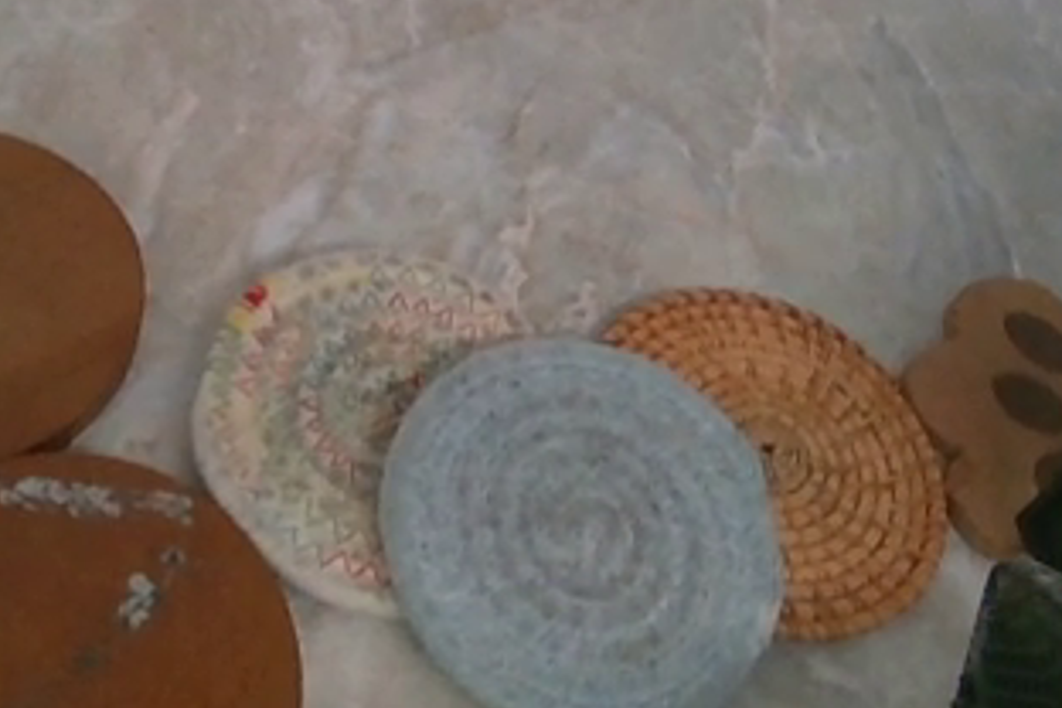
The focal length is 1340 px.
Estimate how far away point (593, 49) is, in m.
0.472
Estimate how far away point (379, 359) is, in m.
0.365
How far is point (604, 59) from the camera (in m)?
0.470
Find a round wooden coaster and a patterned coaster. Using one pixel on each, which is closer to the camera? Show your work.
Round wooden coaster: pixel (45, 702), depth ≈ 28.8 cm
Patterned coaster: pixel (573, 508), depth ≈ 33.8 cm
Depths: 28.8 < 33.8
Answer: round wooden coaster
